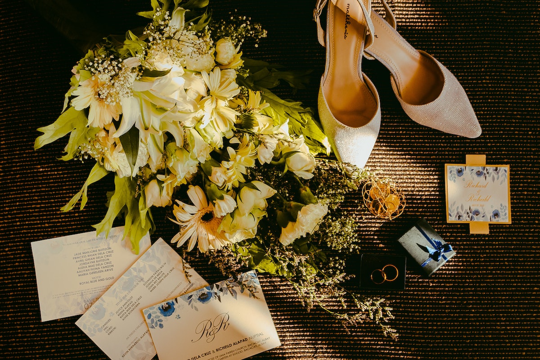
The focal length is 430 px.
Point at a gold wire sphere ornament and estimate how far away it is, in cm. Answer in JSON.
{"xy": [383, 198], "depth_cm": 53.9}
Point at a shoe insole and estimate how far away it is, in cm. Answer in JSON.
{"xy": [405, 64], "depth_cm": 55.1}
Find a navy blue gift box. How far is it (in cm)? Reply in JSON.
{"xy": [426, 246], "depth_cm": 54.2}
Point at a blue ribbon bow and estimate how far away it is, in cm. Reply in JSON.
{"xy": [435, 249], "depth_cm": 54.0}
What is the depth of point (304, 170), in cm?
45.4
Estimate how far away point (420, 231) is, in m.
0.544
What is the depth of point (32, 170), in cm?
56.4
